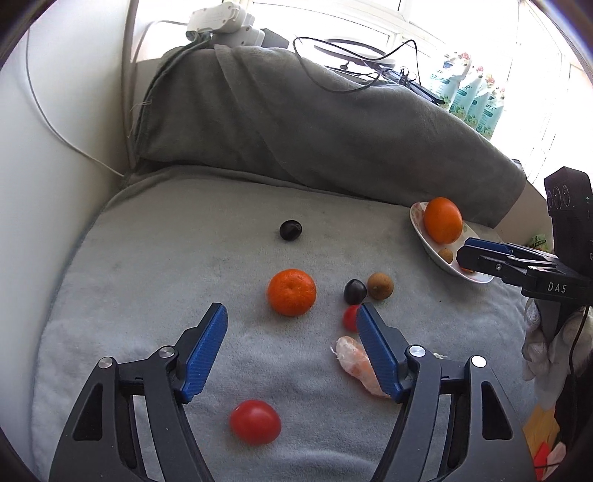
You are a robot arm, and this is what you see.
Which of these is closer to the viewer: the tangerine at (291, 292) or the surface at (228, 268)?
the tangerine at (291, 292)
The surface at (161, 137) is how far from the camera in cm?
25.3 cm
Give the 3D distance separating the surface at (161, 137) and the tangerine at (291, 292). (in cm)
27.2 cm
